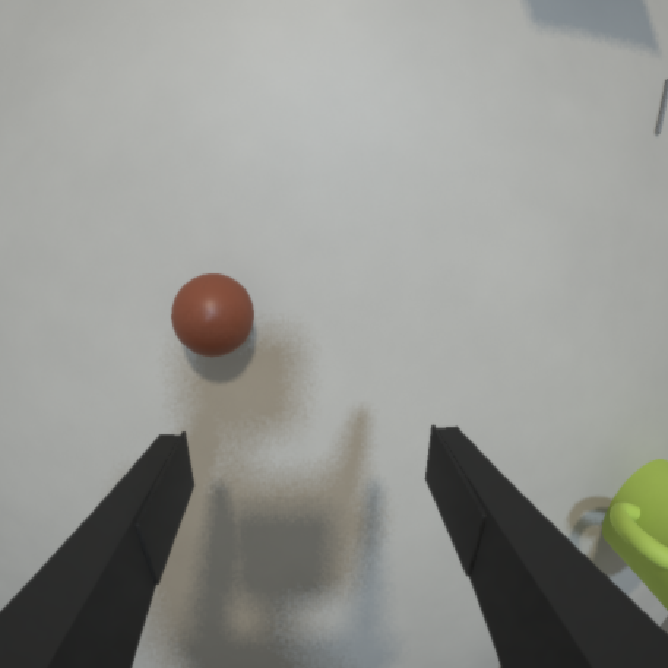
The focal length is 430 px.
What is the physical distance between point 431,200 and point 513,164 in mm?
41

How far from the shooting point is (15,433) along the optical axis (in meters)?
0.159

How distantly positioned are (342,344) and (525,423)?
0.316ft

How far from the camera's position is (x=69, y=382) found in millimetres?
156

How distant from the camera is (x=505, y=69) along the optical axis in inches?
5.67

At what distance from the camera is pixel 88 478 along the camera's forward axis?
0.551 ft

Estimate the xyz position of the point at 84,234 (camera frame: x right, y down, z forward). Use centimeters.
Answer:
(-9.7, -3.9, 14.3)

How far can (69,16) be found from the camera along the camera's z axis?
11.9 cm

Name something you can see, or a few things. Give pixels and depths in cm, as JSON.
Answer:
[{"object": "ball", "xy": [212, 314], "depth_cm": 12.8}]

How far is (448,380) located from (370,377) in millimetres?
33

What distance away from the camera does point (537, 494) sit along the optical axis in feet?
0.641

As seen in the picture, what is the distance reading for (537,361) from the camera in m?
0.176

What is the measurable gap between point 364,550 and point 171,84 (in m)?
0.223

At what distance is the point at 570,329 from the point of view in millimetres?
174

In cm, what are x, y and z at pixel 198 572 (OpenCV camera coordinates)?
(-6.8, 12.2, 18.6)
